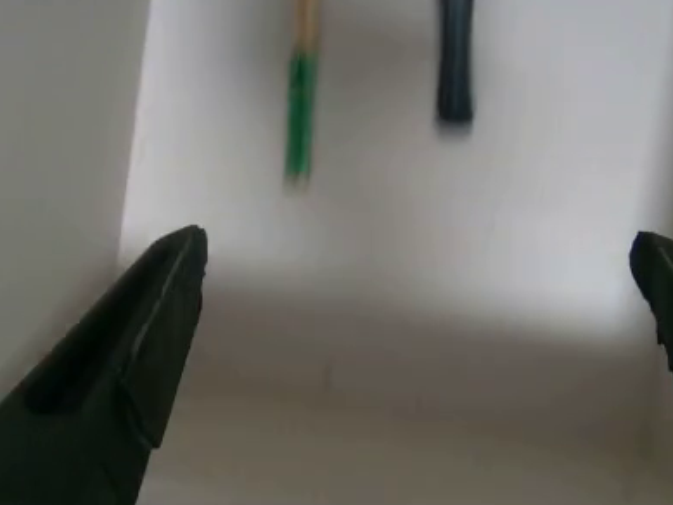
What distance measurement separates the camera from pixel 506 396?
1.144ft

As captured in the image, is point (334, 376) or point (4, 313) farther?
point (334, 376)

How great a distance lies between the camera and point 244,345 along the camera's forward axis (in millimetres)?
352

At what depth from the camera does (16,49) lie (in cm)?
23.0

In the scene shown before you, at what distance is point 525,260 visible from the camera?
13.50 inches

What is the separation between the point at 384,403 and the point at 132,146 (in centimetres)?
21.8

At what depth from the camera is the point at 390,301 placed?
1.141 feet

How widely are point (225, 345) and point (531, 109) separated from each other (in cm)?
23.8

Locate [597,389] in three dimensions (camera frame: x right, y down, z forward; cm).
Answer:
(16.5, 8.7, 34.4)

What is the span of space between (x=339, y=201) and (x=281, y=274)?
0.187 feet

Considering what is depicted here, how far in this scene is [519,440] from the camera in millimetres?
345

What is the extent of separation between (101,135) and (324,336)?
16.8 centimetres

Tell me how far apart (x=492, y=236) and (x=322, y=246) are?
0.105m

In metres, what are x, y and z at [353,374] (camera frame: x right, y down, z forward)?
(0.011, 0.076, 0.352)

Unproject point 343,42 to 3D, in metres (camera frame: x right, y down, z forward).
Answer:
(0.005, -0.127, 0.342)

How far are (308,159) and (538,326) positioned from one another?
0.174 metres

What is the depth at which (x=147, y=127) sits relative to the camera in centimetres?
34.5

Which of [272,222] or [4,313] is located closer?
[4,313]

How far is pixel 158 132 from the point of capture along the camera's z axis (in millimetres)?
345

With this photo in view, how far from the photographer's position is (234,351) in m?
0.353
